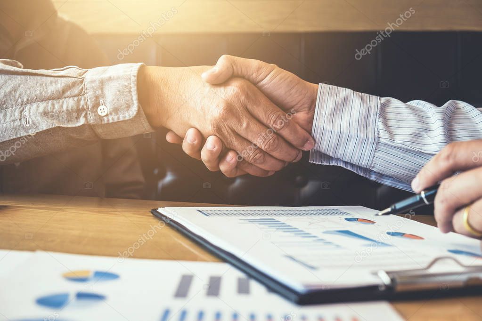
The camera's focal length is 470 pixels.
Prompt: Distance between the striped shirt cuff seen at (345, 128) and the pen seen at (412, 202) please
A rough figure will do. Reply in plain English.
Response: Approximately 190 mm.

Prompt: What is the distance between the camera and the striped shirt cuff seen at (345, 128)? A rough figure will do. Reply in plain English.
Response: Close to 602 mm.

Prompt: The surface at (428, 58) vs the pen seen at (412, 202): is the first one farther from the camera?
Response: Yes

